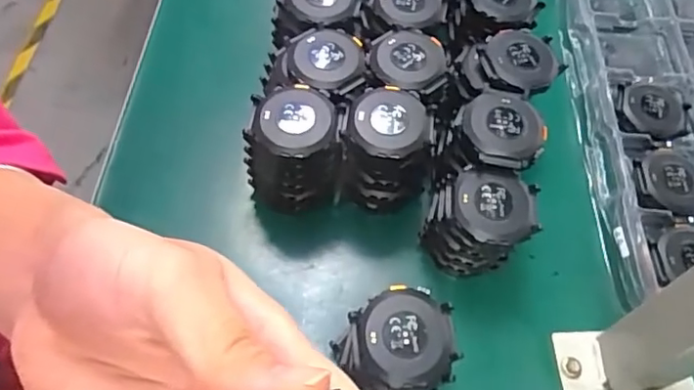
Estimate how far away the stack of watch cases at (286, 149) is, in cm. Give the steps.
Edges: (292, 86), (292, 211)
Physical size ≈ 7.7 cm
Apparent size = 211 − 86 = 125 px
Focal length ≈ 580 px
Distance from the camera = focal length × physical size ÷ apparent size = 580 × 7.7 ÷ 125 = 35.7 cm
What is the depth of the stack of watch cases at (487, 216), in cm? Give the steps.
Edges: (422, 229), (540, 229)
Physical size ≈ 7.1 cm
Apparent size = 540 − 422 = 118 px
Distance from the camera = focal length × physical size ÷ apparent size = 580 × 7.1 ÷ 118 = 34.9 cm
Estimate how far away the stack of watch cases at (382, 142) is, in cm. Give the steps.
Edges: (385, 87), (385, 211)
Physical size ≈ 7.8 cm
Apparent size = 211 − 87 = 124 px
Distance from the camera = focal length × physical size ÷ apparent size = 580 × 7.8 ÷ 124 = 36.5 cm
